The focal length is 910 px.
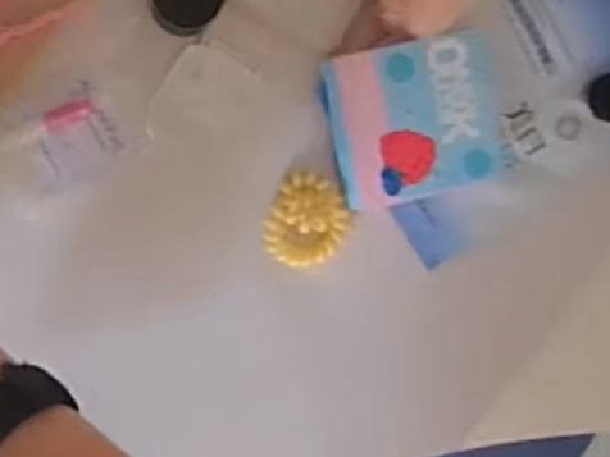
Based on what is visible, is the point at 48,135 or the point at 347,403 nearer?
the point at 48,135

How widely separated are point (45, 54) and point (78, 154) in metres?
0.05

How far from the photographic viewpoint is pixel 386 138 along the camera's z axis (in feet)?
1.46

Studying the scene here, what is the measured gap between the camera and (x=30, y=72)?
0.42 metres

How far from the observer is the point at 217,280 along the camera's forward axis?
44.4 cm

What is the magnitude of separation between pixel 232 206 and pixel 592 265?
199mm

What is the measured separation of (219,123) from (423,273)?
0.13 m

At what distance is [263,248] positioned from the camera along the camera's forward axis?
17.64 inches

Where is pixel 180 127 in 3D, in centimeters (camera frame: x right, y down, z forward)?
(-6.3, -5.0, 44.2)

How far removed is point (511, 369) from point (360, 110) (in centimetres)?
17.0

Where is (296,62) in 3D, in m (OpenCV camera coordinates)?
(-0.005, -0.083, 0.451)

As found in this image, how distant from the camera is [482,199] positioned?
1.568 ft

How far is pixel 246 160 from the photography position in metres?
0.45

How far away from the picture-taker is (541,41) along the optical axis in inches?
18.54

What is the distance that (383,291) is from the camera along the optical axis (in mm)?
470

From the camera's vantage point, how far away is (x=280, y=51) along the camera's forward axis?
44.9cm

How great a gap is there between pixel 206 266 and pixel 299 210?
0.174 ft

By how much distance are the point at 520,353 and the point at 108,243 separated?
232 millimetres

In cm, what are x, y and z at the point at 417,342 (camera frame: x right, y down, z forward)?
(5.7, 5.9, 48.3)
